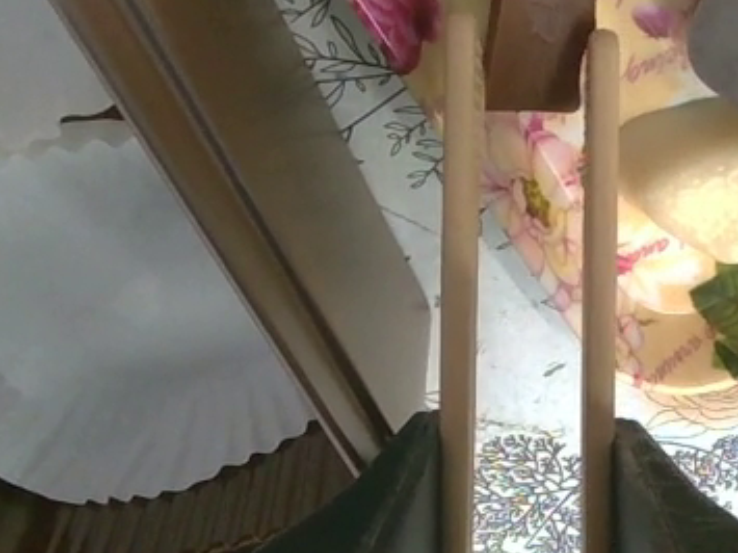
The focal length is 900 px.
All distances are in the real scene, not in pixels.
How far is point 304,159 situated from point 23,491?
0.103 metres

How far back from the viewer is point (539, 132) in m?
0.165

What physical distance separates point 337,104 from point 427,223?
3.0 cm

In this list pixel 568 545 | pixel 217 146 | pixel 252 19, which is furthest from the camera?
pixel 568 545

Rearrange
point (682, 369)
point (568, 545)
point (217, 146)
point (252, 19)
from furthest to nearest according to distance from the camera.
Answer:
point (568, 545)
point (682, 369)
point (252, 19)
point (217, 146)

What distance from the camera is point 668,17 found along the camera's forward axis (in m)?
0.148

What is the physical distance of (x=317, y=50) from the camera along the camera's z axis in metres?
0.166

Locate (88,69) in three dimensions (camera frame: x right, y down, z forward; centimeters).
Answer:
(-4.3, -3.2, 15.4)

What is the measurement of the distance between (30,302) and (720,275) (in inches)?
5.56

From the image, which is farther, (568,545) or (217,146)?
(568,545)

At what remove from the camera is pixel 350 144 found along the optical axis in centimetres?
17.5

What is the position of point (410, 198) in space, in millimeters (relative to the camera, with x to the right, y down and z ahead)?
(9, -15, 180)

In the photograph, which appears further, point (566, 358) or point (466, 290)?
point (566, 358)

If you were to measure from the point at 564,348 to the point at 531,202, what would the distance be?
0.046 metres

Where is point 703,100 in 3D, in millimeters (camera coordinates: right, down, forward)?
(60, -32, 155)

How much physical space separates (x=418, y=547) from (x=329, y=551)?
0.021 m

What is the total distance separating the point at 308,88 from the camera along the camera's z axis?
163 millimetres

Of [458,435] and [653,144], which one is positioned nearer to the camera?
[458,435]

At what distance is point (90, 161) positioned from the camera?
0.177 m

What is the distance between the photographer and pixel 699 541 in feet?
0.280

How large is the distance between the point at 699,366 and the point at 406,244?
0.066 meters

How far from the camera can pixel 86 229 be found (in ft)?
0.612

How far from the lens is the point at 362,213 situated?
0.555 feet
